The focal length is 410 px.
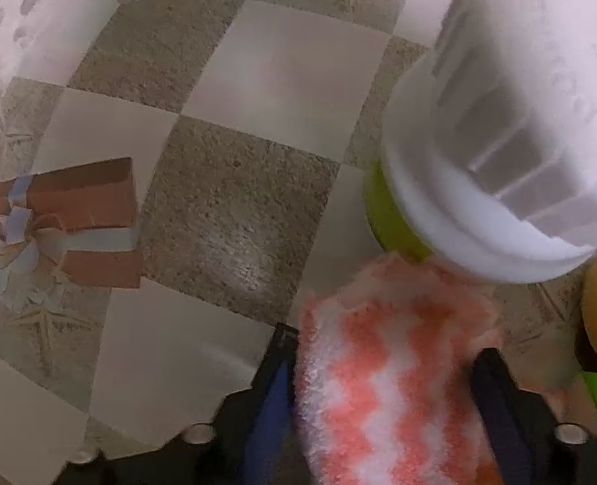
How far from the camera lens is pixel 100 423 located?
13.4 cm

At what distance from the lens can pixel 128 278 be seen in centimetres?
14.0

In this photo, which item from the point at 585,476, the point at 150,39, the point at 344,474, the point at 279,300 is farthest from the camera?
the point at 150,39

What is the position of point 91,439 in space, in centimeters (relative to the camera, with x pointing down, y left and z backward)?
(7.6, 8.7, -13.3)

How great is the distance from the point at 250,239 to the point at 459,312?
73 mm

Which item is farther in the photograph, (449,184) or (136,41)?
(136,41)

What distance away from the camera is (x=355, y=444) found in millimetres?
93

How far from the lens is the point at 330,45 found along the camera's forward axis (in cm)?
14.7

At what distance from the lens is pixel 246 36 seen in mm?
151

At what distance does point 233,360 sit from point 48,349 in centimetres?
8.2

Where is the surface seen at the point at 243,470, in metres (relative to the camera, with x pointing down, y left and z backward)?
(0.044, 0.013, -0.071)

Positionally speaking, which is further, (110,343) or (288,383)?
(110,343)

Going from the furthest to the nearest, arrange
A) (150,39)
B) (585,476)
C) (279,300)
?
(150,39) > (279,300) > (585,476)

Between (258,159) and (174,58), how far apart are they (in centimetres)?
6.2

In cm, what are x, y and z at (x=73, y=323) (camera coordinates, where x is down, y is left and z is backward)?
(3.0, 9.0, -14.0)

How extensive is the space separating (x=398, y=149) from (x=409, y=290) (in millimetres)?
41

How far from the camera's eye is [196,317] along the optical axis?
136 millimetres

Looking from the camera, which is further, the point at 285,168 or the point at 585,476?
the point at 285,168

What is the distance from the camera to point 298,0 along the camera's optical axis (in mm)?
152

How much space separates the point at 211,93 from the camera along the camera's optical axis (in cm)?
14.8

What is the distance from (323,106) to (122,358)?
119 mm

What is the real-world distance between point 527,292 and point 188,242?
0.123m

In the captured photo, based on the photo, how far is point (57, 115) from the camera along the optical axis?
0.505 ft
